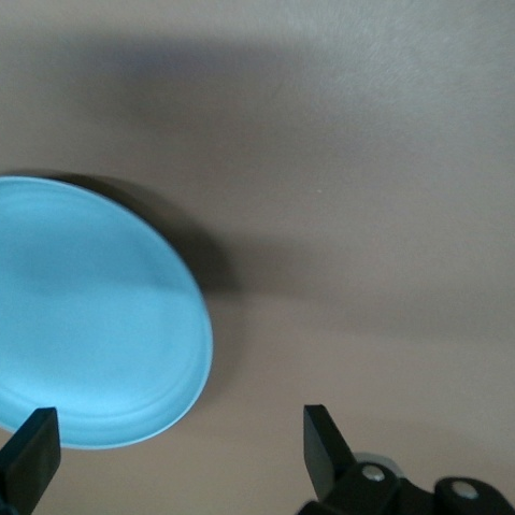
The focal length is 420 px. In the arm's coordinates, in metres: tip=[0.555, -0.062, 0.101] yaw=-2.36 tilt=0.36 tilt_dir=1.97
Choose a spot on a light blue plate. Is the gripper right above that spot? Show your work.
Light blue plate: pixel (53, 312)
Where the gripper would land: (215, 278)
Error right in the picture ≈ -0.110 m
Error up in the picture ≈ -0.029 m
Picture right, in the arm's axes = (cos(yaw), sin(yaw)) = (cos(-2.36), sin(-2.36)) = (-0.710, -0.704)
Picture up, in the arm's axes = (-sin(yaw), cos(yaw)) = (0.704, -0.710)
Move = error right · picture right + error up · picture up = -0.110 · (-0.710, -0.704) + (-0.029) · (0.704, -0.710) = (0.058, 0.098) m
Target = tip + move = (0.555, -0.062) + (0.058, 0.098) = (0.613, 0.036) m
Distance to move = √(0.058² + 0.098²) = 0.114 m
Lined up (within 0.02 m)? 0.114 ≥ 0.02, so no
